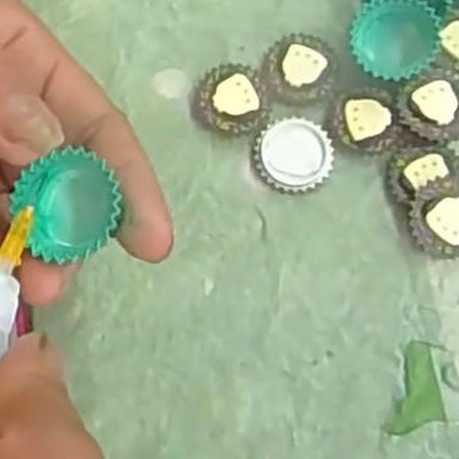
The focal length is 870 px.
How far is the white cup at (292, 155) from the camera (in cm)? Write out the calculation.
Edges: (251, 155), (334, 155)
Real size ≈ 3.0 cm
Apparent size = 334 - 251 = 83 px
Distance = focal length * real size / apparent size = 870 * 3.0 / 83 = 31.4 cm
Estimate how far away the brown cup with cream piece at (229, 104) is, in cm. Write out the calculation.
Edges: (191, 101), (267, 101)
Real size ≈ 2.8 cm
Apparent size = 267 - 191 = 76 px
Distance = focal length * real size / apparent size = 870 * 2.8 / 76 = 32.1 cm
